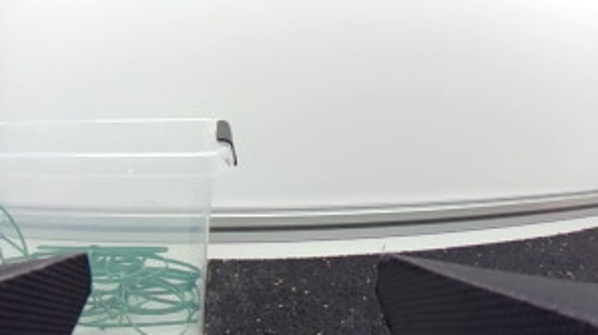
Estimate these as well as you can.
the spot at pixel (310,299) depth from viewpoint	0.44 m
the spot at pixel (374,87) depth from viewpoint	0.64 m
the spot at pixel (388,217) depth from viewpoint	0.64 m
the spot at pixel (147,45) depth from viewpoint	0.57 m
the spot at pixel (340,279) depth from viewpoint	0.48 m
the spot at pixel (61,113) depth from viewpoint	0.57 m
